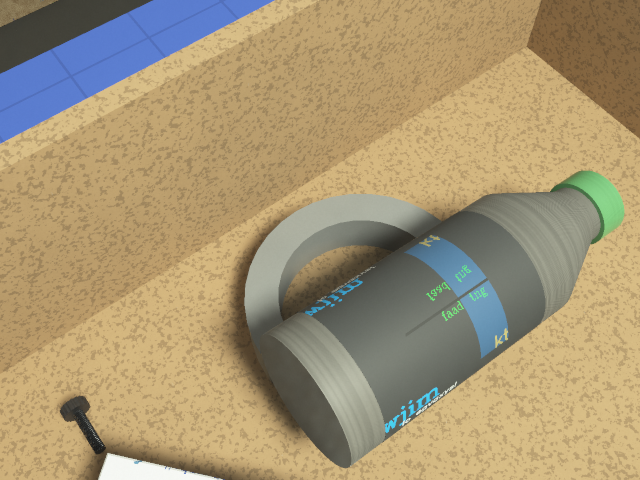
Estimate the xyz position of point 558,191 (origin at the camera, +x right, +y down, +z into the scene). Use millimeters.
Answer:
(102, -21, 309)

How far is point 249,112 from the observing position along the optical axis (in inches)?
12.00

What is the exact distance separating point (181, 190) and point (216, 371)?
84 mm

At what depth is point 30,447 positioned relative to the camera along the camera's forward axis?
12.30 inches

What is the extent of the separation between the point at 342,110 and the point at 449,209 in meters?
0.076

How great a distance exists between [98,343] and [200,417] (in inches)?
2.42

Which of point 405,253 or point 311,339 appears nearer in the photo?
point 311,339

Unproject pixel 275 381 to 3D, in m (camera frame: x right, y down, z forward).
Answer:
(-0.017, 0.055, 0.279)

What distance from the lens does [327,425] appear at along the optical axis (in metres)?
0.248

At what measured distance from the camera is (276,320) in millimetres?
315

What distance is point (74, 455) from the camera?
0.311 m

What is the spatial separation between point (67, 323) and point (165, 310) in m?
0.045

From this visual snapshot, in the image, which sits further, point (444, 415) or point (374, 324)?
point (444, 415)

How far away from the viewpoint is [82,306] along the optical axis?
1.087ft

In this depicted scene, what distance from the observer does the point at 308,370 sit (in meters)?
0.235

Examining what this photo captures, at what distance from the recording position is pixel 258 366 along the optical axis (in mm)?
330

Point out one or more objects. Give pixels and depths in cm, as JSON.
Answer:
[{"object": "bolt", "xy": [78, 415], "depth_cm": 31.1}]

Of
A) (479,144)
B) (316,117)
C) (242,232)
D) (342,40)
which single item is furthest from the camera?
(479,144)
